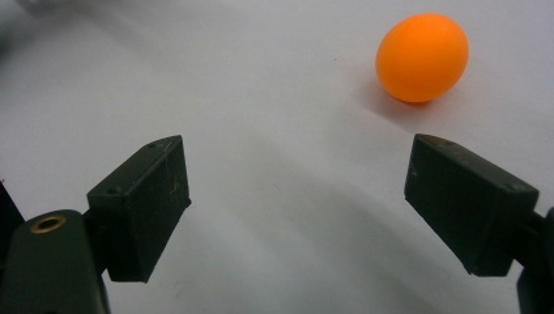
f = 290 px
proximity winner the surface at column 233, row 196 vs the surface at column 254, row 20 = The surface at column 233, row 196
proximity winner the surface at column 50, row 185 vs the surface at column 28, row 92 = The surface at column 50, row 185
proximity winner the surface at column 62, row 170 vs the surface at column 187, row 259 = The surface at column 187, row 259
